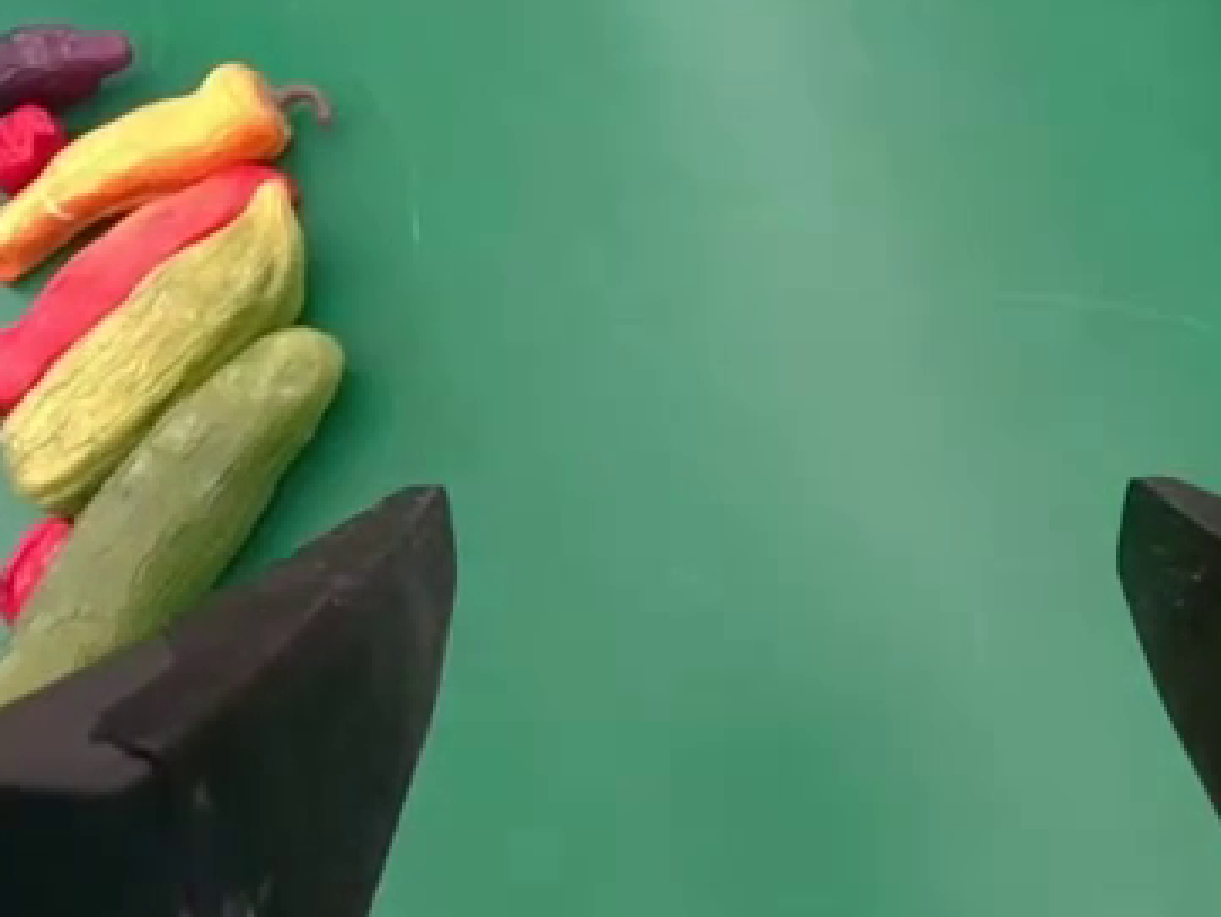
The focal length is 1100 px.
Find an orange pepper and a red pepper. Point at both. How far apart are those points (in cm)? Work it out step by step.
Orange pepper: pixel (130, 160), depth ~ 38.4 cm
Red pepper: pixel (96, 285), depth ~ 36.6 cm
Gap in the image plane ~ 4.5 cm
Depth gap = 38.4 - 36.6 = 1.8 cm
Total distance = sqrt(gap in the image plane**2 + depth gap**2) = sqrt(4.5**2 + 1.8**2) = 4.8 cm
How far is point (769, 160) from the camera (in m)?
0.391
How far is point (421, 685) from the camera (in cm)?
9.6
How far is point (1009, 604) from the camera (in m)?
0.331
